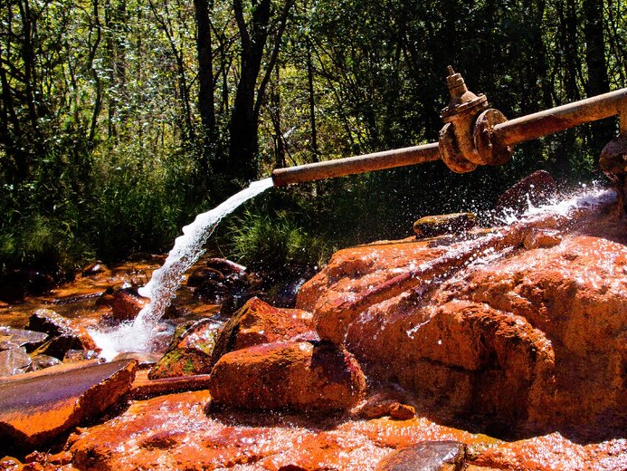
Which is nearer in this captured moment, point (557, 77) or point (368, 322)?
point (368, 322)

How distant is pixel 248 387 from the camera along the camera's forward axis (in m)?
3.74

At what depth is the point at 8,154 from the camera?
374 inches

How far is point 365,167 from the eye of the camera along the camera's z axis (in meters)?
4.04

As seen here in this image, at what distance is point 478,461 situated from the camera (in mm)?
2933

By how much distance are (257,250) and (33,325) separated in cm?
251

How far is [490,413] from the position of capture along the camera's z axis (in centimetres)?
325

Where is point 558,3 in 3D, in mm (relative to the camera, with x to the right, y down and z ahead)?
(3428, -3249, 9044)

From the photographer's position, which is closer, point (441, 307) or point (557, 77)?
point (441, 307)

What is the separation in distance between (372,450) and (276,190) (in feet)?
21.7

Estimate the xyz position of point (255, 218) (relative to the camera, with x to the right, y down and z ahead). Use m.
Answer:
(-0.70, -0.21, 8.52)

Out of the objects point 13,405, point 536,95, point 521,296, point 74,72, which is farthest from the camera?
point 74,72

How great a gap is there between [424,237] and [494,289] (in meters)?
1.36

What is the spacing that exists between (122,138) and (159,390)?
7755mm

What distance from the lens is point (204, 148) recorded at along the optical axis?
10832 millimetres

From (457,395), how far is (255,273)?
4.58 meters

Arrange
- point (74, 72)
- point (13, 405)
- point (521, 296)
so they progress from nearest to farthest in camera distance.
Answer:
point (521, 296) → point (13, 405) → point (74, 72)

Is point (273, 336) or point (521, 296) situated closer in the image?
point (521, 296)

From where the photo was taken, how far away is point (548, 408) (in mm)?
3061

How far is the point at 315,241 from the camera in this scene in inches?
304

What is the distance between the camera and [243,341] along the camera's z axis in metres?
4.24

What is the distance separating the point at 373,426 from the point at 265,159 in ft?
30.9

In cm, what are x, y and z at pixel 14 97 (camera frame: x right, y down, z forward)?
(-401, -188, 964)
